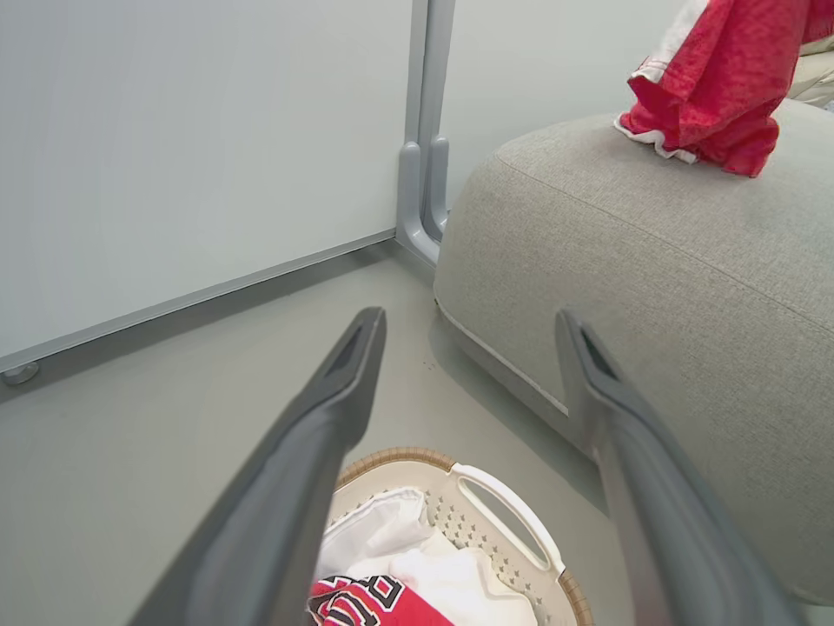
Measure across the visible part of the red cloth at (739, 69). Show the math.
Physical span ≈ 11.6 cm
Endpoints: (667, 31), (785, 94)
Span in the image = √((785 - 667)² + (94 - 31)²) = 134 px
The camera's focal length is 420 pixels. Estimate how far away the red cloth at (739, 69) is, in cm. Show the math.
Depth = focal length · physical span / span in the image = 420 · 11.6 / 134 = 36.4 cm
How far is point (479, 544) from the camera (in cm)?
37.0
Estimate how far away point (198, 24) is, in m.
0.423
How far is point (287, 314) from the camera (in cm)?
67.8
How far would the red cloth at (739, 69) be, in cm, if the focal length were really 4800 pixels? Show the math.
Depth = focal length · physical span / span in the image = 4800 · 11.6 / 134 = 415.5 cm
